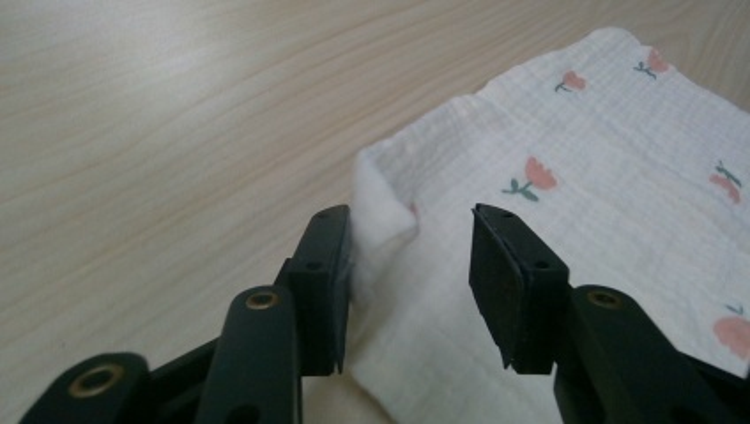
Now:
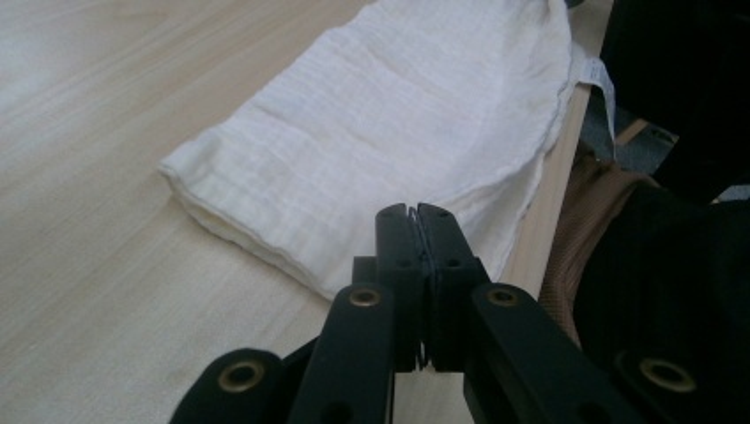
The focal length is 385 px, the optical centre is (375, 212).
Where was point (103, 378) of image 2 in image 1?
out of view
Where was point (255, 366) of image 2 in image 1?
on the gripper
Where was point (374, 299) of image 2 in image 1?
on the gripper
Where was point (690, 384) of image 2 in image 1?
on the gripper
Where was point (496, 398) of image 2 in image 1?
on the gripper
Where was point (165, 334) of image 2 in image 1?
out of view
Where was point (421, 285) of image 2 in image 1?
on the gripper
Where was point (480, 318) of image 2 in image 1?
on the gripper
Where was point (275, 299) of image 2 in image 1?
out of view
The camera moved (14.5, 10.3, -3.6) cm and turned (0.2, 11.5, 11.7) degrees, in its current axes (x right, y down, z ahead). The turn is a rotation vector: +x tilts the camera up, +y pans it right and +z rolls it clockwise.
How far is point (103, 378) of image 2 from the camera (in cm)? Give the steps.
Match in image 1: out of view, so can't triangulate
Depth: about 11.5 cm
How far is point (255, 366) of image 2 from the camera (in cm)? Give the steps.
Match in image 1: it moves with the camera, so can't triangulate
Depth: about 5.8 cm
